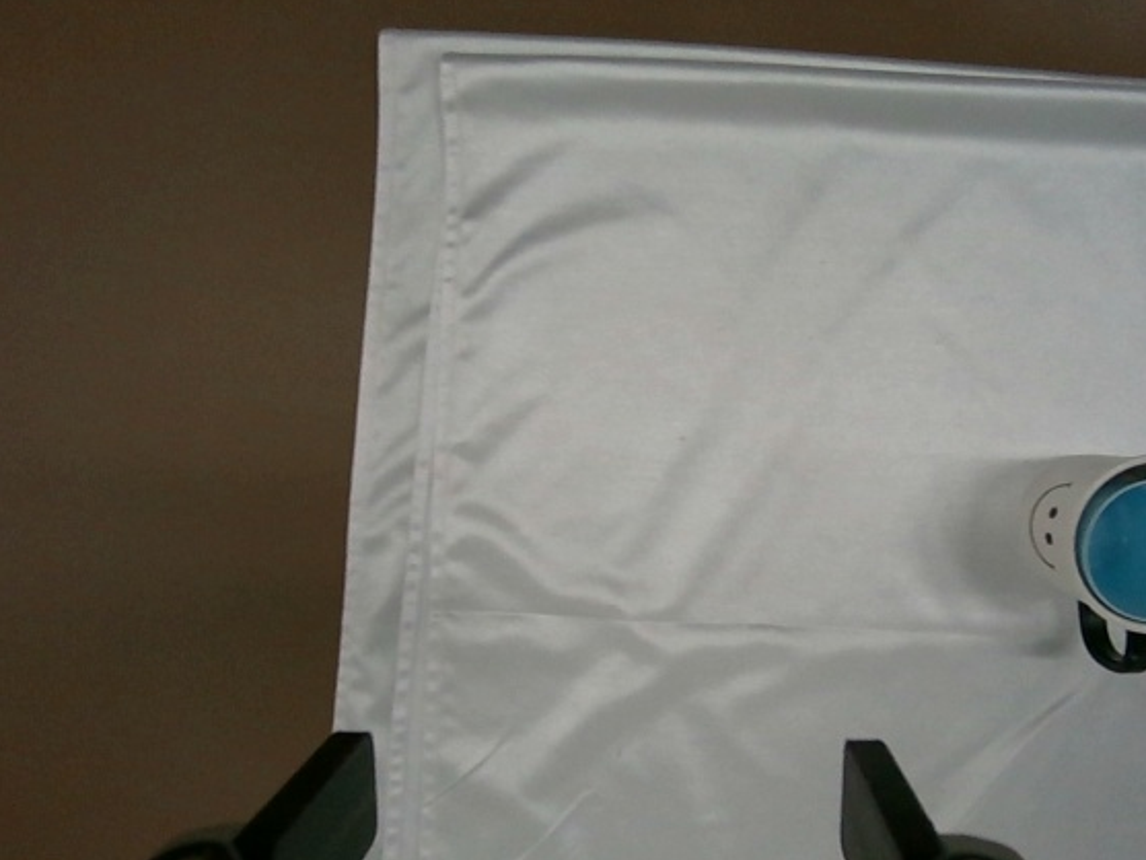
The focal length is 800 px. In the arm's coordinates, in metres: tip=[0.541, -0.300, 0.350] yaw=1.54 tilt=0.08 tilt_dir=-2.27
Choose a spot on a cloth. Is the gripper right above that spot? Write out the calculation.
Cloth: at (739, 330)
Going straight down, the gripper lands at: (679, 547)
Gap right in the picture ≈ 0.041 m
Gap up in the picture ≈ 0.138 m
Picture right, in the arm's axes = (cos(yaw), sin(yaw)) = (cos(1.54), sin(1.54)) = (0.031, 1.000)
Picture up, in the arm's axes = (-sin(yaw), cos(yaw)) = (-1.000, 0.031)
Move = gap right × picture right + gap up × picture up = 0.041 × (0.031, 1.000) + 0.138 × (-1.000, 0.031) = (-0.137, 0.045) m
Goal = tip + move = (0.541, -0.300) + (-0.137, 0.045) = (0.404, -0.255) m
Distance to move = √((-0.137)² + 0.045²) = 0.144 m
Lined up (within 0.02 m)? 0.144 ≥ 0.02, so no
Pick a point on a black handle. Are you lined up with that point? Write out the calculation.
Black handle: at (1140, 645)
Going straight down, the gripper lands at: (679, 547)
Gap right in the picture ≈ 0.256 m
Gap up in the picture ≈ -0.048 m
Picture right, in the arm's axes = (cos(yaw), sin(yaw)) = (cos(1.54), sin(1.54)) = (0.031, 1.000)
Picture up, in the arm's axes = (-sin(yaw), cos(yaw)) = (-1.000, 0.031)
Move = gap right × picture right + gap up × picture up = 0.256 × (0.031, 1.000) + (-0.048) × (-1.000, 0.031) = (0.056, 0.255) m
Goal = tip + move = (0.541, -0.300) + (0.056, 0.255) = (0.597, -0.045) m
Distance to move = √(0.056² + 0.255²) = 0.261 m
Lined up (within 0.02 m)? 0.261 ≥ 0.02, so no
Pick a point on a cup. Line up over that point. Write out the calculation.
Cup: at (1136, 535)
Going straight down, the gripper lands at: (679, 547)
Gap right in the picture ≈ 0.248 m
Gap up in the picture ≈ 0.014 m
Picture right, in the arm's axes = (cos(yaw), sin(yaw)) = (cos(1.54), sin(1.54)) = (0.031, 1.000)
Picture up, in the arm's axes = (-sin(yaw), cos(yaw)) = (-1.000, 0.031)
Move = gap right × picture right + gap up × picture up = 0.248 × (0.031, 1.000) + 0.014 × (-1.000, 0.031) = (-0.006, 0.248) m
Goal = tip + move = (0.541, -0.300) + (-0.006, 0.248) = (0.535, -0.052) m
Distance to move = √((-0.006)² + 0.248²) = 0.248 m
Lined up to begin with (within 0.02 m)? 0.248 ≥ 0.02, so no
